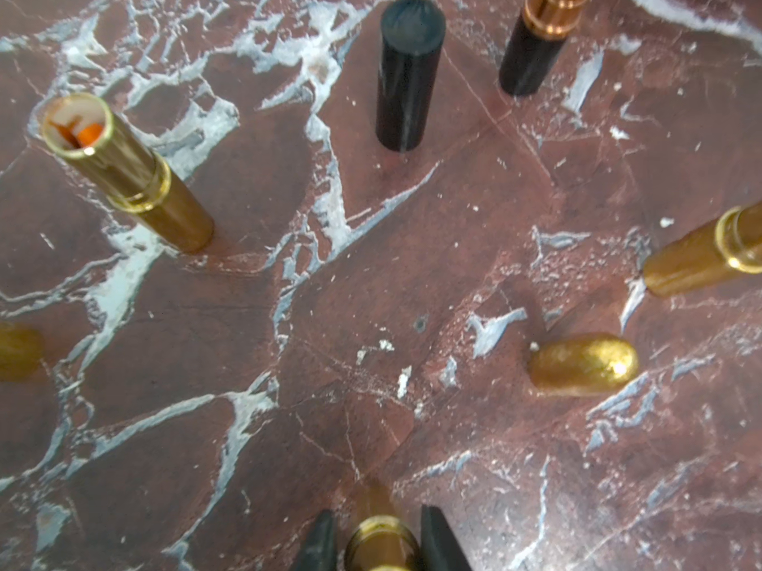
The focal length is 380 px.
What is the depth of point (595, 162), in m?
0.159
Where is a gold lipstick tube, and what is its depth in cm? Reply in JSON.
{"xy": [93, 141], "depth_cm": 9.3}
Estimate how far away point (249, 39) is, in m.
0.166
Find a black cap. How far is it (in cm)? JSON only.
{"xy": [414, 21], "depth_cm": 11.5}
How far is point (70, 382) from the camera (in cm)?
13.6
